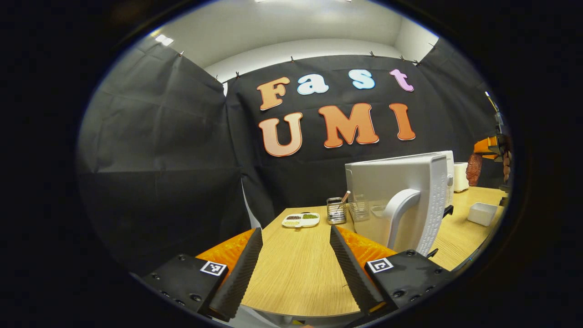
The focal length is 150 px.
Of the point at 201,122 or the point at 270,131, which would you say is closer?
the point at 201,122

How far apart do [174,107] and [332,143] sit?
3.235 feet

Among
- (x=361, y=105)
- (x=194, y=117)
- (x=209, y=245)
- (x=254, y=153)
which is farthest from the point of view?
(x=254, y=153)

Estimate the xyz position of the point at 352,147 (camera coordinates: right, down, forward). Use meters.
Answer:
(0.390, -0.127, 0.851)

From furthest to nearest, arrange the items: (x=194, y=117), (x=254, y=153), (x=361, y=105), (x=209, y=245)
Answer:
1. (x=254, y=153)
2. (x=361, y=105)
3. (x=194, y=117)
4. (x=209, y=245)

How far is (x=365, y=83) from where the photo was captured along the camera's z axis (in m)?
0.82

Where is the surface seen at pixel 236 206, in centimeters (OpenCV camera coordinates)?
(-36.3, 31.2, 89.5)

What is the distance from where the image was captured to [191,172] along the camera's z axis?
0.62 meters

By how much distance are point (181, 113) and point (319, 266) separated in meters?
0.98

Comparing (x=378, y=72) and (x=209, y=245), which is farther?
(x=378, y=72)

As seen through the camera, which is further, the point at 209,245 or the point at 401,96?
the point at 401,96

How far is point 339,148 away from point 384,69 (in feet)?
3.02

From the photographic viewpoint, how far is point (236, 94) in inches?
42.13

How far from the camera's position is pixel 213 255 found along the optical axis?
0.08m

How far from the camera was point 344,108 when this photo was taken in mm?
861

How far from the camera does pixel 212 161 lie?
2.607ft

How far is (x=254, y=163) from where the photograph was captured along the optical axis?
105.8cm

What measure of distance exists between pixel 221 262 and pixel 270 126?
998 mm

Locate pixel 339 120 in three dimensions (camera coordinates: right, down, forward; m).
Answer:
(0.313, -0.329, 0.868)

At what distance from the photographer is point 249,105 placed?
3.389 feet

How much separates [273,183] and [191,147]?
60.9 cm

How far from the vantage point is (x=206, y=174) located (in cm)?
71.5

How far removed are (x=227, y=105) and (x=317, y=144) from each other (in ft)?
2.79
